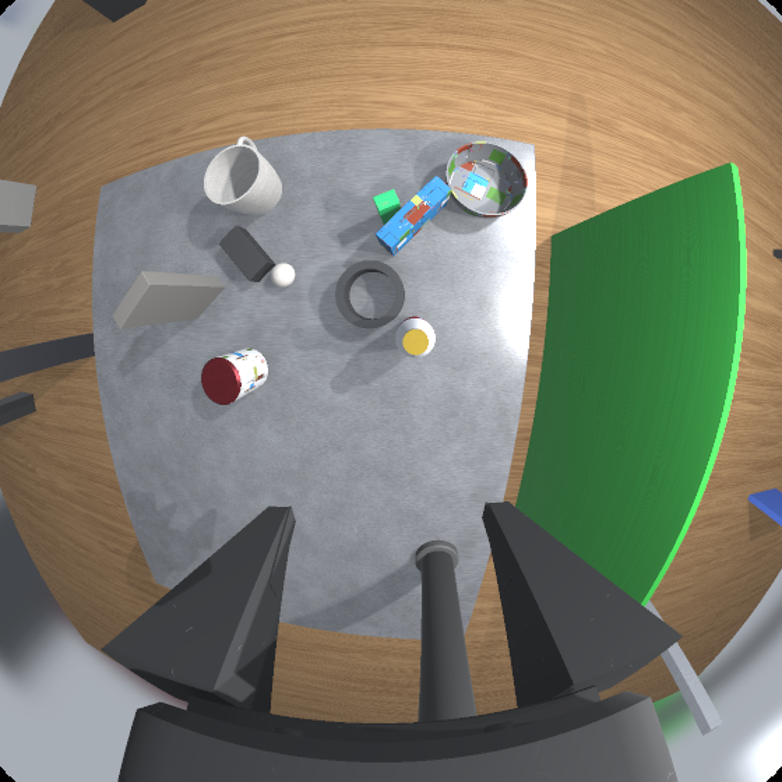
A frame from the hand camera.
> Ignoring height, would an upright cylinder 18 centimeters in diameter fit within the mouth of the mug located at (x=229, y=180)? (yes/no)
No.
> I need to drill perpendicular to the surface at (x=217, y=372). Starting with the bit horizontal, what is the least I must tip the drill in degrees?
90
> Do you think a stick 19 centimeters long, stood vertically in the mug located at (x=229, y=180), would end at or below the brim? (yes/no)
No.
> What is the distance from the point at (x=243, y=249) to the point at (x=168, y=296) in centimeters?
15
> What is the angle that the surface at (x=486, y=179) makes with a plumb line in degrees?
90
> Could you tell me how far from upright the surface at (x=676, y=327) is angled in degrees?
0
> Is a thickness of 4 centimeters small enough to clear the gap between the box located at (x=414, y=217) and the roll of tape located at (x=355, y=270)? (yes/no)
No.
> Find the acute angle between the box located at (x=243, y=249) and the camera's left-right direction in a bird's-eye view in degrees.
50
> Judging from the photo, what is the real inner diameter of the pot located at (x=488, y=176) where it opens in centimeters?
12
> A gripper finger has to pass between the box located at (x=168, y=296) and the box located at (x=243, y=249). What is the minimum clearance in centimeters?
5
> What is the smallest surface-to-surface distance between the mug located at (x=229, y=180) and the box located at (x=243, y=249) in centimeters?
2
